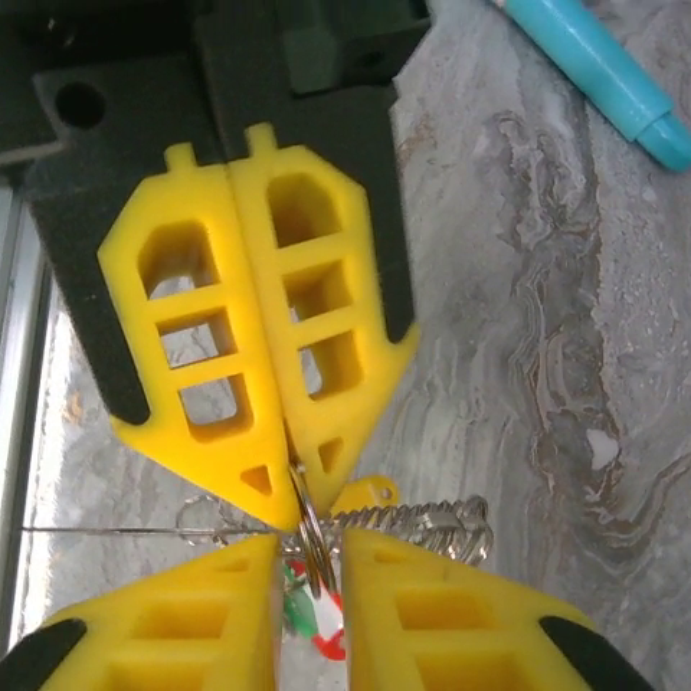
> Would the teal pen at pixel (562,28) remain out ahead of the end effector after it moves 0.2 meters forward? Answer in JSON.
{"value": true}
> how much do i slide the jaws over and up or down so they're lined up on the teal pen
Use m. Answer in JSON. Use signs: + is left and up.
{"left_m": -0.168, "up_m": 0.105}
